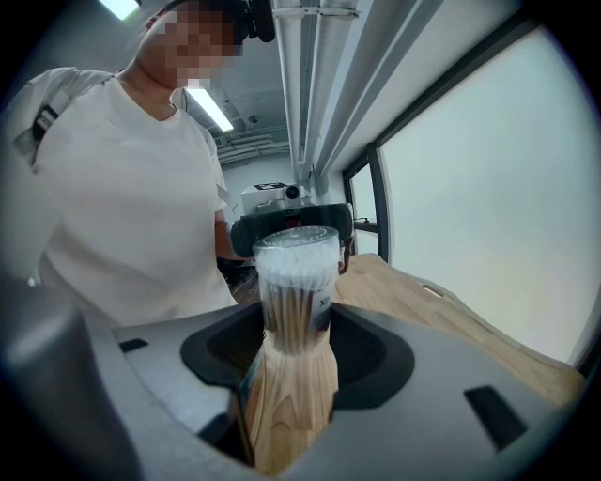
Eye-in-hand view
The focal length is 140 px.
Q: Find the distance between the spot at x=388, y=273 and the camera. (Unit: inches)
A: 27.6 inches
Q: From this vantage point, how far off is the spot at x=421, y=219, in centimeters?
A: 85.7 centimeters
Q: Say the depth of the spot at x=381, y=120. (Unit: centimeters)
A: 80.9 centimeters
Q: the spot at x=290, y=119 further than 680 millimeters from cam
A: yep
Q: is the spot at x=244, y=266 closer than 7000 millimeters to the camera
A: yep
